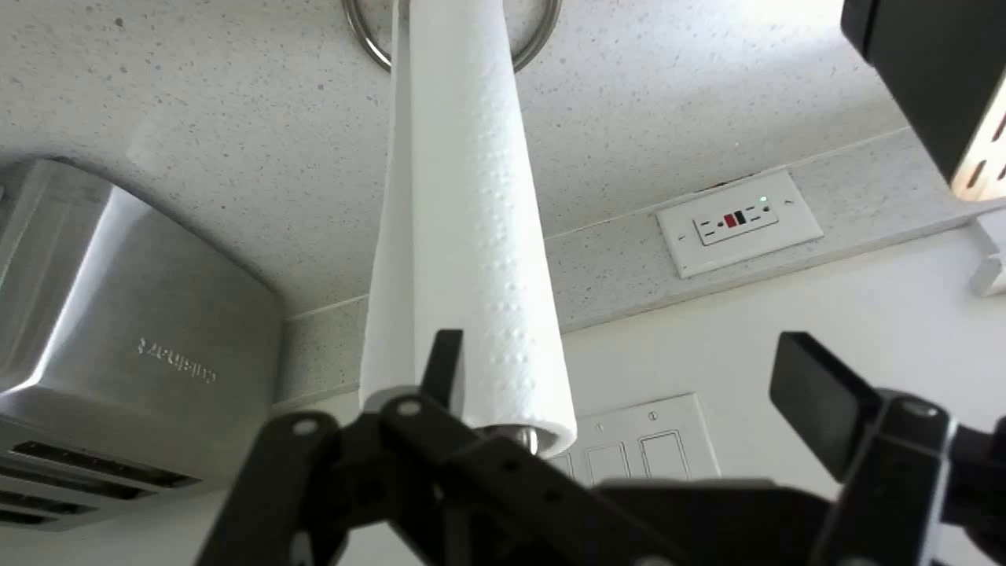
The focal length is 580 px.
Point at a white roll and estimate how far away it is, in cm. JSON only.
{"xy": [480, 268], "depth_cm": 22.2}
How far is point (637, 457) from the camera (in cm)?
47.4
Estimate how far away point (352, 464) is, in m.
0.110
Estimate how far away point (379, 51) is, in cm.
39.3
